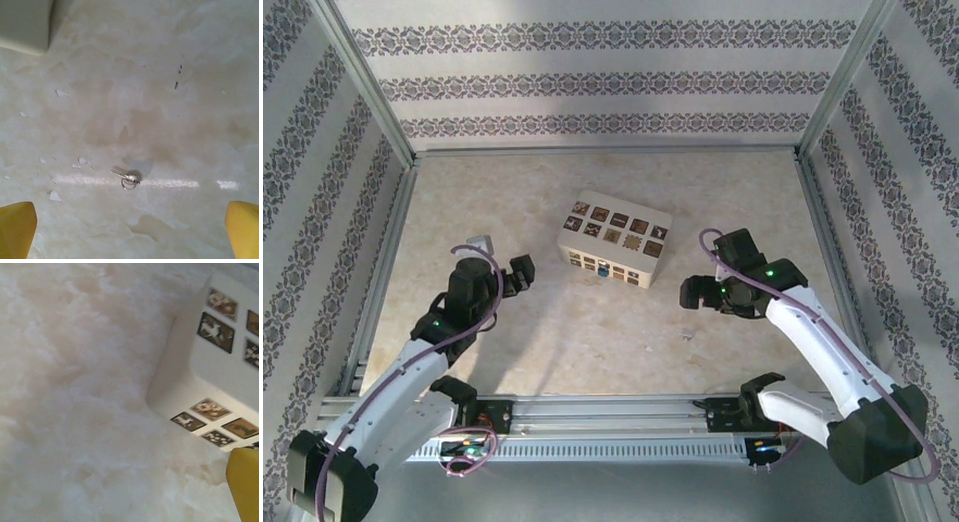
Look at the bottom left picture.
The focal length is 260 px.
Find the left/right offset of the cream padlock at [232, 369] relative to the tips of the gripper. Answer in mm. 124 millimeters right
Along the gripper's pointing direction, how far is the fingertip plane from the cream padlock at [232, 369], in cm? about 14.4 centimeters
